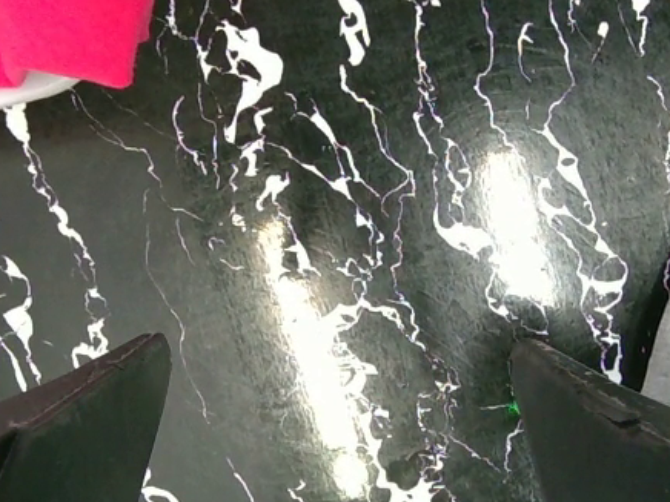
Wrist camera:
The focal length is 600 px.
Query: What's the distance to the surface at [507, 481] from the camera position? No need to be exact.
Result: 33cm.
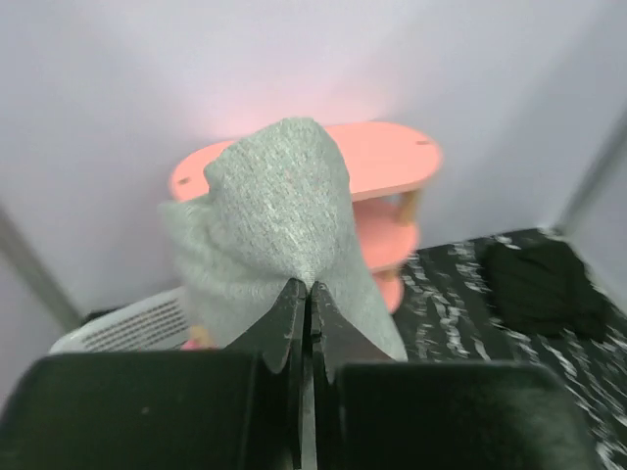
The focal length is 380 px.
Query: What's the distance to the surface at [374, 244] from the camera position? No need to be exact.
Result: 67cm.
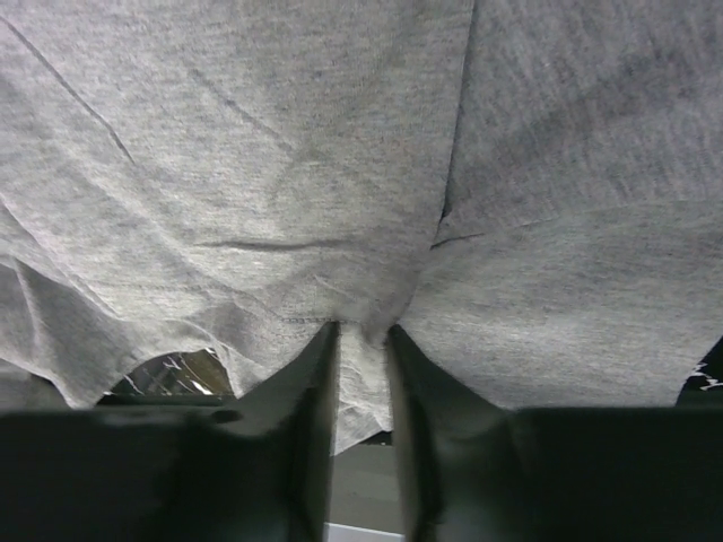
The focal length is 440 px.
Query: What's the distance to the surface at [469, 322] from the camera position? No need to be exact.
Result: 15cm.
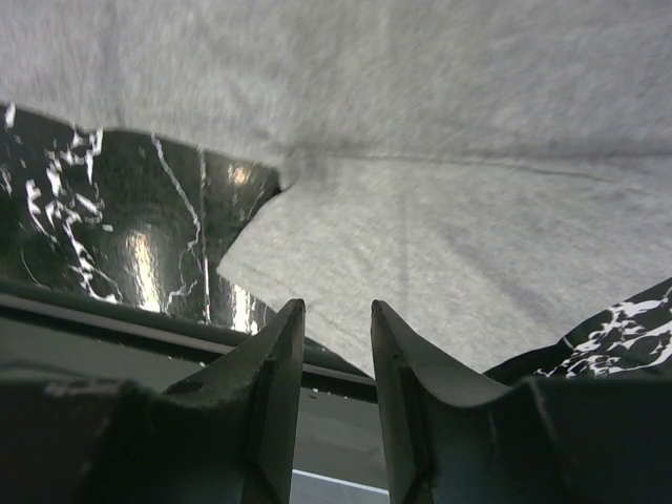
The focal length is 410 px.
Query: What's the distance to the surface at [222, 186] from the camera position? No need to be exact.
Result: 21cm.
